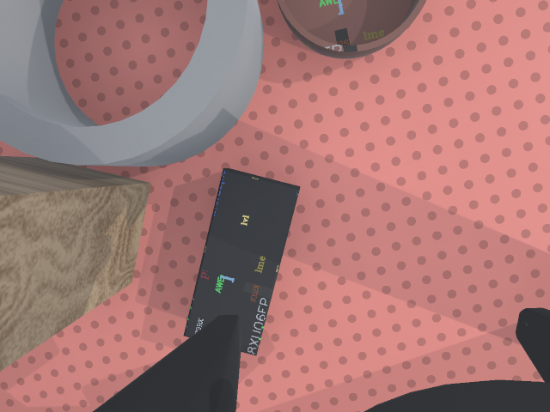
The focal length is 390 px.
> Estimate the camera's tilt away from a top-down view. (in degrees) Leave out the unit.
7
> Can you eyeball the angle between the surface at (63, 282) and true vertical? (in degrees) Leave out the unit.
0
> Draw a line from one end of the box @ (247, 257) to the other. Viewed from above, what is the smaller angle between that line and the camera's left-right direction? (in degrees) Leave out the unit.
76
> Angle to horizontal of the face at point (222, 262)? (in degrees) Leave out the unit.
0
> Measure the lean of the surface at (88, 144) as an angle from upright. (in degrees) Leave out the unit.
90
